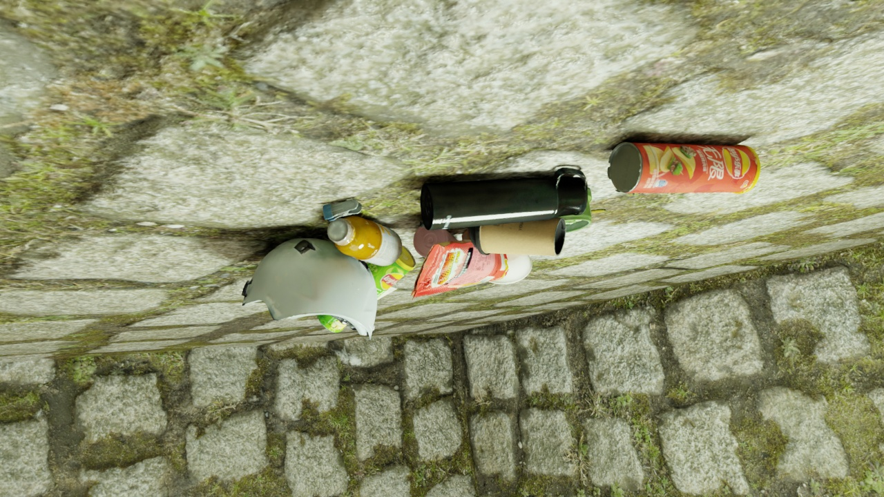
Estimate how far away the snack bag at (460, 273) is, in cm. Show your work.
Opposite edges: (415, 283), (507, 262)
True size parallel to the image plane ≈ 17.0 cm
Size in the image = √((507 − 415)² + (283 − 262)²) = 94 px
Focal length ≈ 630 px
Distance from the camera = focal length × true size ÷ size in the image = 630 × 17.0 ÷ 94 = 113.9 cm
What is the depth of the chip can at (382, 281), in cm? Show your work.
Opposite edges: (321, 323), (411, 254)
True size parallel to the image plane ≈ 22.2 cm
Size in the image = √((411 − 321)² + (323 − 254)²) = 113 px
Distance from the camera = focal length × true size ÷ size in the image = 630 × 22.2 ÷ 113 = 123.8 cm
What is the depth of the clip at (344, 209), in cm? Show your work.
Opposite edges: (322, 213), (361, 204)
True size parallel to the image plane ≈ 5.8 cm
Size in the image = √((361 − 322)² + (213 − 204)²) = 40 px
Distance from the camera = focal length × true size ÷ size in the image = 630 × 5.8 ÷ 40 = 91.3 cm
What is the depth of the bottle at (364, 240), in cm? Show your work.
Opposite edges: (327, 226), (400, 253)
True size parallel to the image plane ≈ 12.8 cm
Size in the image = √((400 − 327)² + (253 − 226)²) = 78 px
Distance from the camera = focal length × true size ÷ size in the image = 630 × 12.8 ÷ 78 = 103.4 cm
